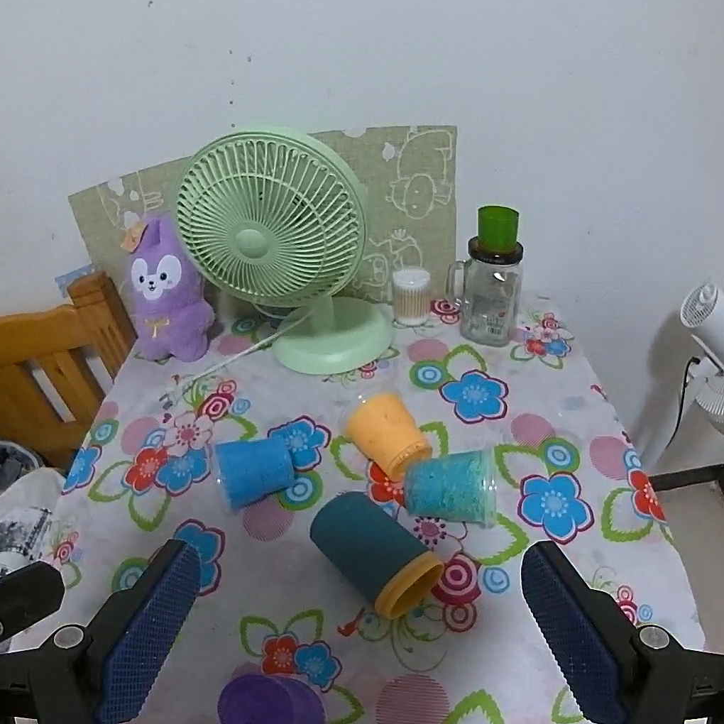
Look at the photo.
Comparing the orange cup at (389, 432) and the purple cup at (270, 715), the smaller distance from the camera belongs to the purple cup.
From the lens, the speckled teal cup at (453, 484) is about 36.7 cm away.
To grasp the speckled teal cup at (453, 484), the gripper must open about 8.0 cm.
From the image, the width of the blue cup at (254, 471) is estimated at 7.3 cm.
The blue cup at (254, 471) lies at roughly 40.7 cm from the camera.
